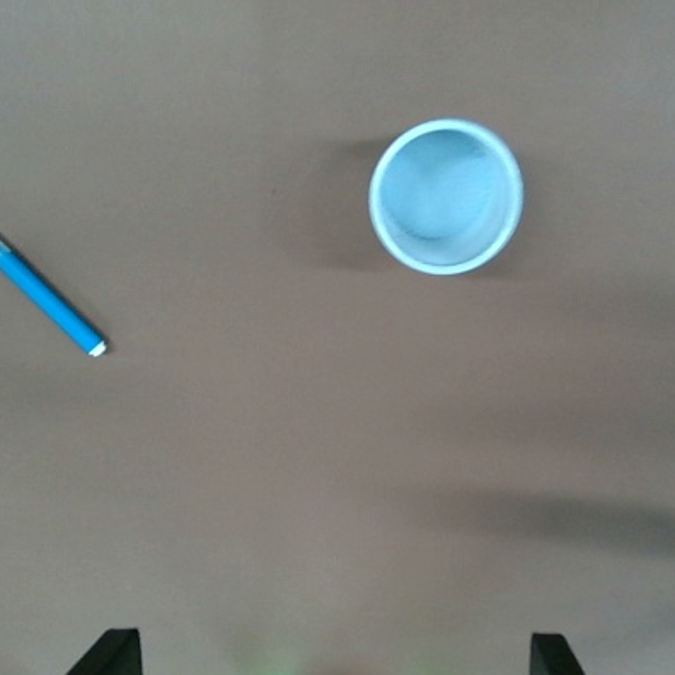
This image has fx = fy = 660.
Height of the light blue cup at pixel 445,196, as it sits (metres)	0.092
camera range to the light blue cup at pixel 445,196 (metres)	0.478
